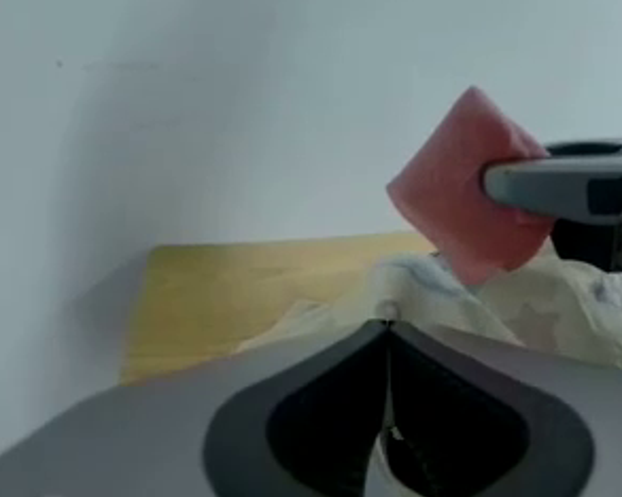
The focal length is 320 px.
Distance from the cloth at column 463, row 179 to the spot at column 499, row 113? Round it.
=> 0.04 metres
Tell me the distance between the camera and the spot at column 364, row 255. Round it.
=> 0.49 metres
What's the distance from my viewpoint to the cloth at column 463, row 179? Round it.
=> 0.17 metres
What is the depth value of the spot at column 355, row 162? Round it.
=> 0.49 metres
What's the depth to the spot at column 499, row 113? Round it.
=> 0.14 metres
Tell me which of the spot at column 546, row 160 and the spot at column 202, row 260 sits nearer to the lens.
=> the spot at column 546, row 160
